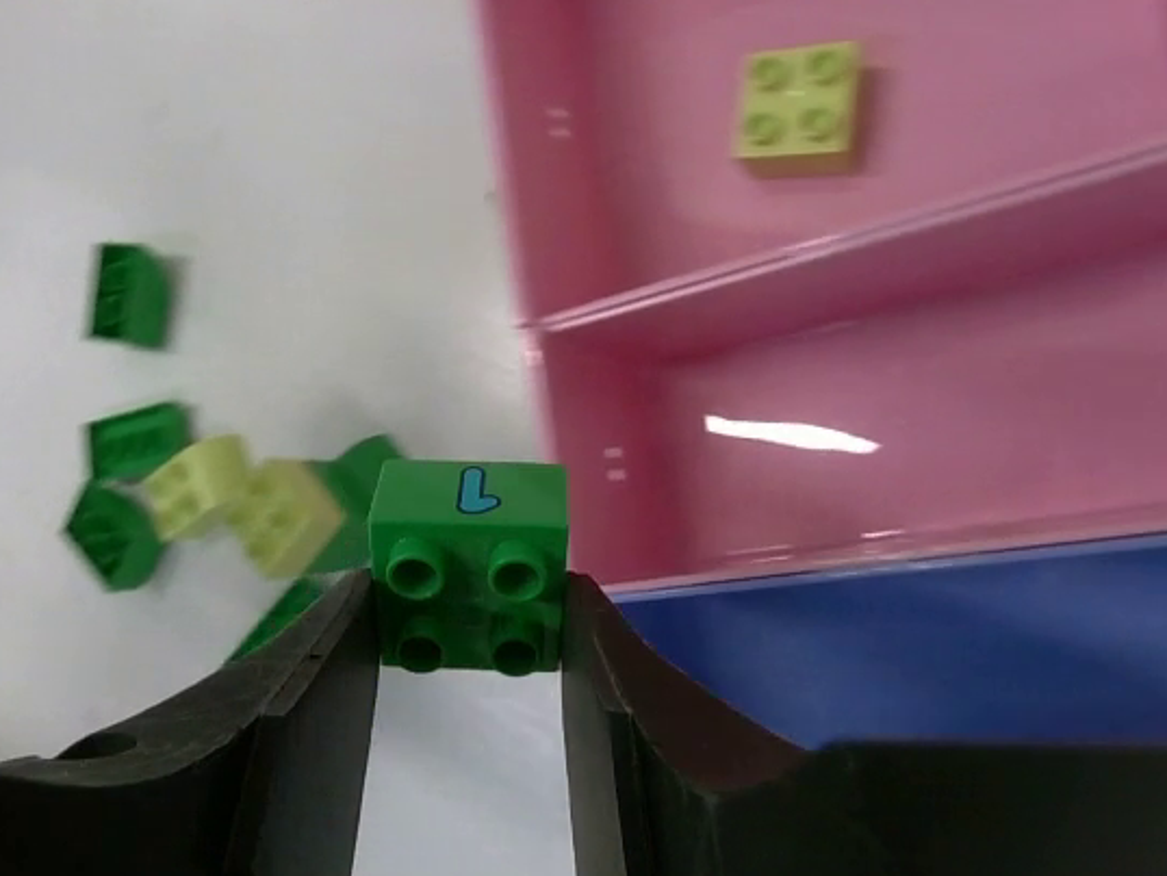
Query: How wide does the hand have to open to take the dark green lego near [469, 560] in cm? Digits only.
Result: 3.0
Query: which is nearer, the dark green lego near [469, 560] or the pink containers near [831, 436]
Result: dark green lego
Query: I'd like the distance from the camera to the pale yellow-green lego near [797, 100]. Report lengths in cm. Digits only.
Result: 24.4
